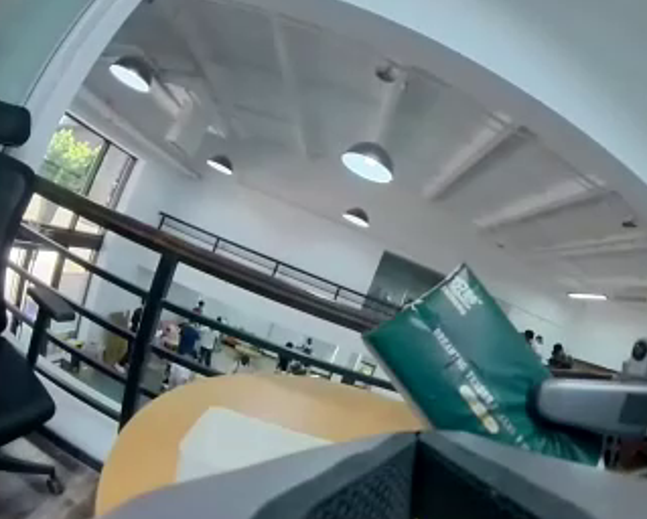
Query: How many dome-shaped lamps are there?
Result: Four dome lamps
Query: Depth of the point at (234, 445) from the viewer? Reply in plain English.
Result: The camera is separated from the point at (234, 445) by 29 centimeters.
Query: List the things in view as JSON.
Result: ["green packet", "gripper", "yellow rounded surface", "white sheet", "black office chair", "railing", "ceiling lamps", "window", "people"]
Query: Estimate, in the real 3D scene, the distance from the packet at (461, 359) to pixel (201, 67). Reply in plain English.
Result: The straight-line distance between the packet at (461, 359) and pixel (201, 67) is 479 centimeters.
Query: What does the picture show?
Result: A tilted view from a gripper with a green packet at its jaws, above a yellow rounded surface beside a railing, with people in a large white room beyond.
